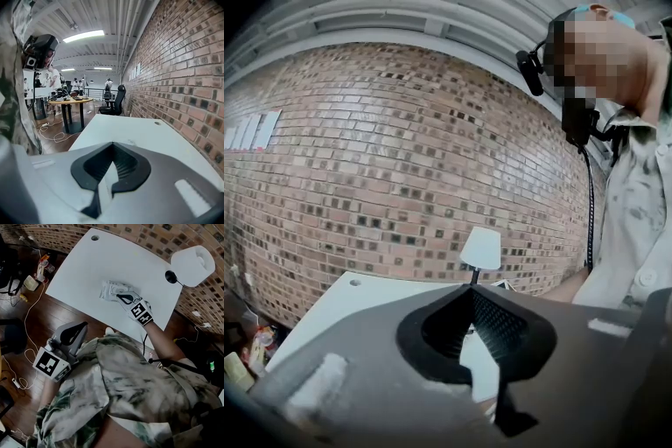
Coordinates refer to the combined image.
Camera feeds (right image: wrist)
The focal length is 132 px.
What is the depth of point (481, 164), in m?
0.738
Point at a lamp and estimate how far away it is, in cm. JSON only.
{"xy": [482, 248], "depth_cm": 60.5}
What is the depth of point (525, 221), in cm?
89.3
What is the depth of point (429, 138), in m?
0.621
